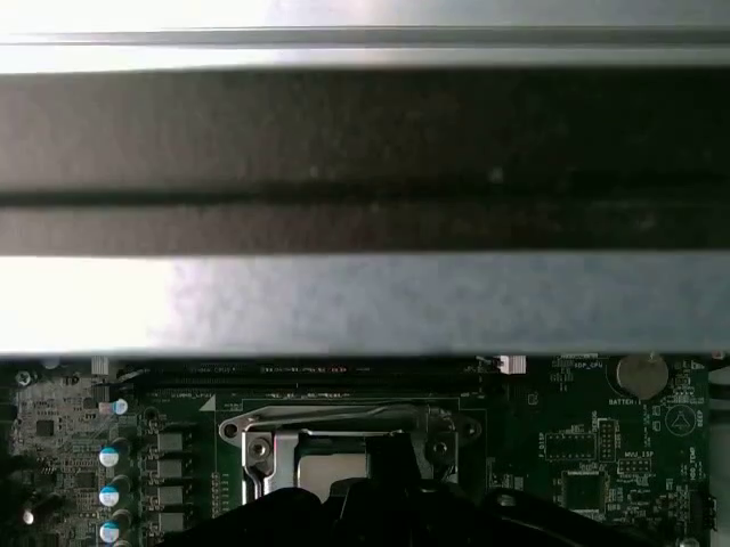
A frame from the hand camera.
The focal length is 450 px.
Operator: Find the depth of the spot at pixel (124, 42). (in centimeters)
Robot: 19.7 centimeters
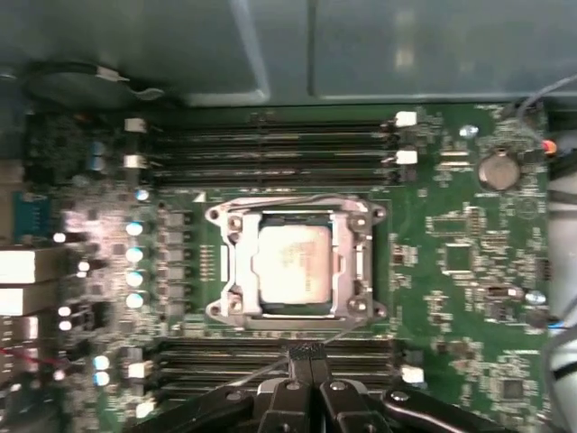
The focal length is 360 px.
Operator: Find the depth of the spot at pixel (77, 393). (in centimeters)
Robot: 21.2 centimeters
